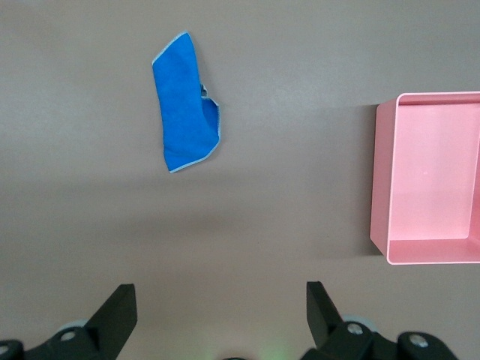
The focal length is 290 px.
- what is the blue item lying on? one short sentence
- It's lying on a plain grey surface.
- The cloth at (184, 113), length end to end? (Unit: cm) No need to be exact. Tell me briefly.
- About 26 centimetres, I think.
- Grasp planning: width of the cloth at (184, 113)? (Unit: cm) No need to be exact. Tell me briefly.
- 10 centimetres or so.
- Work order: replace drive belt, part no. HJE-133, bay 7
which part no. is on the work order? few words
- HJE-133
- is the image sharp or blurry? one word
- Sharp
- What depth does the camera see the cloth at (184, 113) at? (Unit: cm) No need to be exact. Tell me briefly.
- I'd say 60 centimetres.
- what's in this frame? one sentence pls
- A folded blue cloth with a light edge and an open pink box lie on a plain grey surface, with two black gripper fingers at the bottom.
